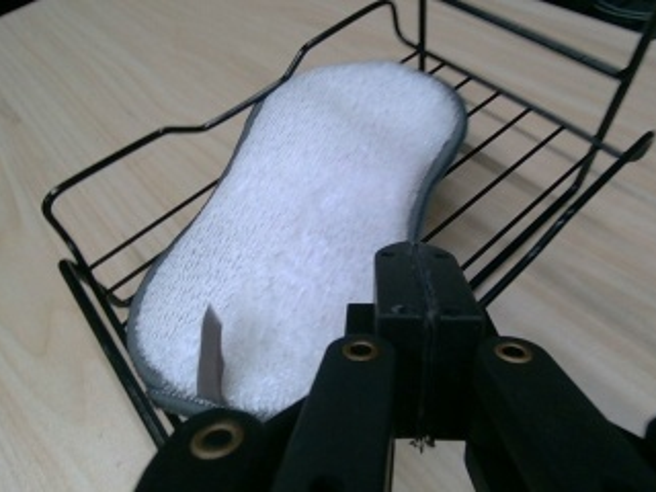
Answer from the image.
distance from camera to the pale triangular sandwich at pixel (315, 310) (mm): not visible
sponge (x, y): (302, 224)
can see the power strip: nope
